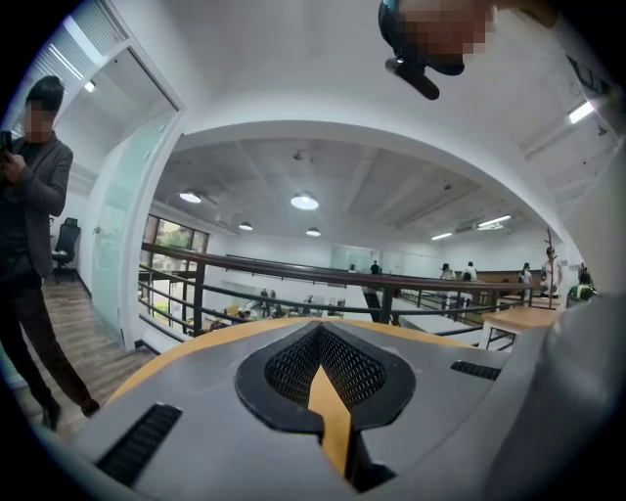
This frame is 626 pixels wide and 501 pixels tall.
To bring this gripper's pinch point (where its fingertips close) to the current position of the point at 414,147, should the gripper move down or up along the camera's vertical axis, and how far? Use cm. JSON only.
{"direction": "up", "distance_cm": 93.4}

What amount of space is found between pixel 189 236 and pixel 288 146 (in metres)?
4.982

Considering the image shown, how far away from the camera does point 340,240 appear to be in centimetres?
596.8

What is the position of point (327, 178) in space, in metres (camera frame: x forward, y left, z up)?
(3.729, -0.284, 1.892)

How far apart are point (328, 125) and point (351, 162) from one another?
2418 millimetres

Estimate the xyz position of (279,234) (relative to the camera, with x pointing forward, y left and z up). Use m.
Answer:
(6.046, 1.550, 0.627)

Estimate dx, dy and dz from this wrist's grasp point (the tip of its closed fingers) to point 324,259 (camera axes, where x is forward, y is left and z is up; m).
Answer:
(5.881, -0.307, -0.372)

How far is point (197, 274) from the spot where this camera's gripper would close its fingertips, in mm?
1168

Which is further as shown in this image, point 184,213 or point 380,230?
point 380,230

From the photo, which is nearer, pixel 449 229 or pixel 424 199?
pixel 424 199

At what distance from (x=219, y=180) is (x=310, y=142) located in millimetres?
3078

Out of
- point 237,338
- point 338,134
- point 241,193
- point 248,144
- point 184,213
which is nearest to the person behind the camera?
point 237,338

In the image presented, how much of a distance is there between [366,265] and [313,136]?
222.99 inches

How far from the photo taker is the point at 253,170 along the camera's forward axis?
3.423m

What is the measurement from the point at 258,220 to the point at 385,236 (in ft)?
17.887

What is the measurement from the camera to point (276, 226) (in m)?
6.026

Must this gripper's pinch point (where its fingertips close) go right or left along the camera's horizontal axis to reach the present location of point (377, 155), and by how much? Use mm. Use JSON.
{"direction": "right", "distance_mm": 1282}

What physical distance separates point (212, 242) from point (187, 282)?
6.127 metres

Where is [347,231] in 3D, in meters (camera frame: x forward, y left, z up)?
(6.004, -1.286, 0.741)

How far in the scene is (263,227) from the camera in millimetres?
6033

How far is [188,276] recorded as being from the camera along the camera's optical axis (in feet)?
14.528

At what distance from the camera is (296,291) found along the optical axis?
6.058m

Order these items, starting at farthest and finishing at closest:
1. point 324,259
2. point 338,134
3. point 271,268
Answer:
point 324,259
point 338,134
point 271,268

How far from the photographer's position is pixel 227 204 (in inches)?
155.19

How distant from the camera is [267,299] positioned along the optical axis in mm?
877

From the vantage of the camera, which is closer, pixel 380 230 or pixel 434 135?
pixel 434 135

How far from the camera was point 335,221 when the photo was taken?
6.014m
